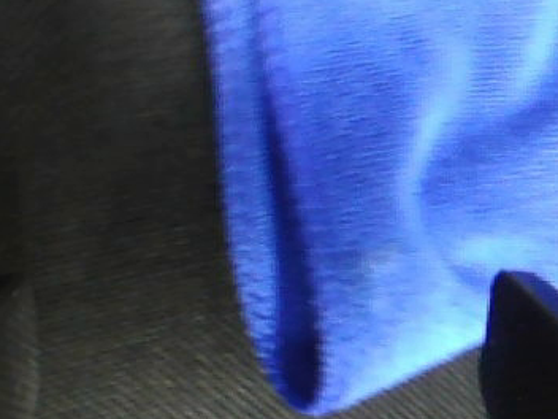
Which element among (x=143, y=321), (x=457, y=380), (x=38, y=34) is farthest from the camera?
(x=457, y=380)

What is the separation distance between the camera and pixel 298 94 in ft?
0.483

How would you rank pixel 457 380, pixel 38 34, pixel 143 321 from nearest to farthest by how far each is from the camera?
pixel 38 34 → pixel 143 321 → pixel 457 380

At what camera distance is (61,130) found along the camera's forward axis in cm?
13.7

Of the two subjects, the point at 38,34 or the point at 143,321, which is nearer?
the point at 38,34

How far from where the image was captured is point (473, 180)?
167mm

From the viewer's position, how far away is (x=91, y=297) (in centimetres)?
14.6

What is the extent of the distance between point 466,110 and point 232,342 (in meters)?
0.068

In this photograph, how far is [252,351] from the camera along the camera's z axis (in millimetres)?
166

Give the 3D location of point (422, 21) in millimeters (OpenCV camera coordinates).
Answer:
(29, -38, 155)

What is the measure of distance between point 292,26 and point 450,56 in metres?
0.036

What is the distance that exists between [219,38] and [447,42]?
4.8 cm

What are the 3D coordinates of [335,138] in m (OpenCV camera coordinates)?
(0.011, -0.014, 0.152)

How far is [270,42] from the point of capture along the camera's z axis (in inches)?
5.63

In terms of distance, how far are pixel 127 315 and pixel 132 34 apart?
2.07 inches

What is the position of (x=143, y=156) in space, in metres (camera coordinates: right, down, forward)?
(-0.025, -0.010, 0.145)

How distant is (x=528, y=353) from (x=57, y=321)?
3.21 inches

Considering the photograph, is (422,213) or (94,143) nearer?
(94,143)

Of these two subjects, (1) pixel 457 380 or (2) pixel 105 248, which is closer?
(2) pixel 105 248

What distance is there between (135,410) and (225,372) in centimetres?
1.9

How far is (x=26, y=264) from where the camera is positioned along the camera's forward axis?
5.47 inches

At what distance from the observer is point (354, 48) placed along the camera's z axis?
151 millimetres

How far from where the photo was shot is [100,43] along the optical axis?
0.448 feet
